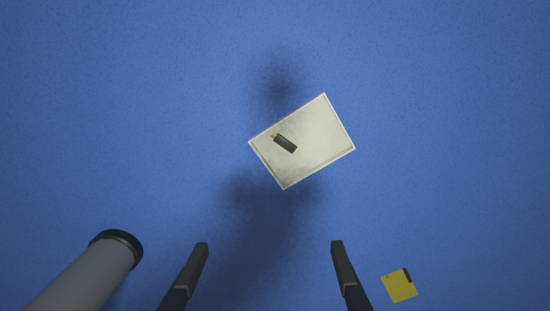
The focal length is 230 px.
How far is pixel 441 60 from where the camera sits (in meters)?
0.321

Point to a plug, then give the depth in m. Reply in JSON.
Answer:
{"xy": [283, 142], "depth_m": 0.359}

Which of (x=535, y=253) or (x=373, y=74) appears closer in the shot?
(x=373, y=74)

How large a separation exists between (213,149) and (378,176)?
27.4 cm

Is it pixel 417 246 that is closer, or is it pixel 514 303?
pixel 417 246

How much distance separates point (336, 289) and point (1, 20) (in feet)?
2.230

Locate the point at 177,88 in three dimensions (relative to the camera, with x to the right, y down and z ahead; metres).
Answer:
(-0.140, -0.097, 0.346)

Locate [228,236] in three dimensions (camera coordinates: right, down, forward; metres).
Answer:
(-0.087, 0.151, 0.435)

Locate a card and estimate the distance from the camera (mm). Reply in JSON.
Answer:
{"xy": [399, 285], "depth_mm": 468}

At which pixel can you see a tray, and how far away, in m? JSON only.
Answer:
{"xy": [309, 138], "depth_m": 0.363}

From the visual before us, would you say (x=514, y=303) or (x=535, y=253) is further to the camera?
(x=514, y=303)

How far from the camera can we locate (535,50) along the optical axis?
0.313 m

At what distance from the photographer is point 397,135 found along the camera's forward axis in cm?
36.0

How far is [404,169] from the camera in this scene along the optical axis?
379 millimetres

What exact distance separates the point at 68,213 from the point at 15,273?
0.206 meters

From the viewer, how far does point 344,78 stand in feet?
1.095

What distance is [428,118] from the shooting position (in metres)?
0.349

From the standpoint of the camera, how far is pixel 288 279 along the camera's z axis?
0.469 meters

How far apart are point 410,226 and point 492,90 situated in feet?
0.822

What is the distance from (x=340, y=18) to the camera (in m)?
0.309
